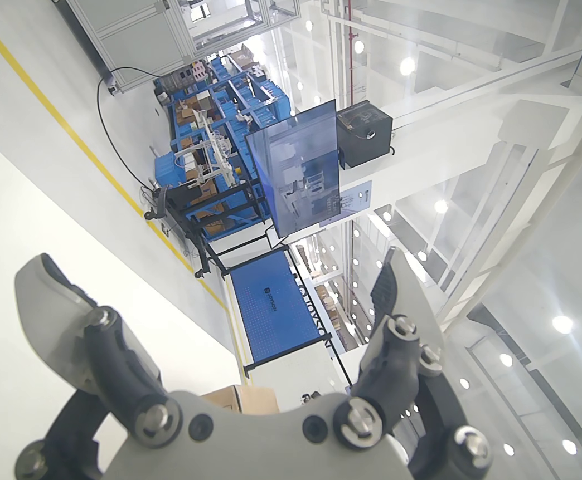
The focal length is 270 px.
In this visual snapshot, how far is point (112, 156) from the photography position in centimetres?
197.6

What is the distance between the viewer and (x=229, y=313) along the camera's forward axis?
3.751m

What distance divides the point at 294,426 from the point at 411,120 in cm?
431.0

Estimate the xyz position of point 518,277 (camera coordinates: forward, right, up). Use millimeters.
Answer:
(4779, 3875, -630)

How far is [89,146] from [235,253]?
2540 mm

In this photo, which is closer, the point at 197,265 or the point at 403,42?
the point at 197,265

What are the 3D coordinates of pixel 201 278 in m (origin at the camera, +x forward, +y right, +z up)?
(3.082, -1.059, -0.461)

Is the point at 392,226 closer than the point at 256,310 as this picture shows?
No

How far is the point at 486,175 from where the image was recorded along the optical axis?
4.249 m

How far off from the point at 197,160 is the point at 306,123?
1.487 meters

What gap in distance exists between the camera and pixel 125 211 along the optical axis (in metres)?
1.862

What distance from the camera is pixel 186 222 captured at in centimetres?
272.1

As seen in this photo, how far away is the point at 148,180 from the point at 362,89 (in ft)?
13.306

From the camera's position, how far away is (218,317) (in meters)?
3.182

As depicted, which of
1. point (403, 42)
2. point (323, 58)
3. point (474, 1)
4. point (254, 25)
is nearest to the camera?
point (254, 25)

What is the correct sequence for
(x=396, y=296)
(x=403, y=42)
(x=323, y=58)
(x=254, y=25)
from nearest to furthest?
(x=396, y=296) < (x=254, y=25) < (x=403, y=42) < (x=323, y=58)

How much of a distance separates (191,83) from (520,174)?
5.241 m

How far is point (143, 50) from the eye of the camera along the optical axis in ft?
7.732

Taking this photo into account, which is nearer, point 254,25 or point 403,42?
point 254,25

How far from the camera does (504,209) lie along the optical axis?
168.94 inches

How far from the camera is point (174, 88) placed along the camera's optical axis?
4133mm

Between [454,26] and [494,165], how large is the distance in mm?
2016

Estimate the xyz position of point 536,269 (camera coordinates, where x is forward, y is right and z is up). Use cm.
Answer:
(451.3, 395.0, -47.1)
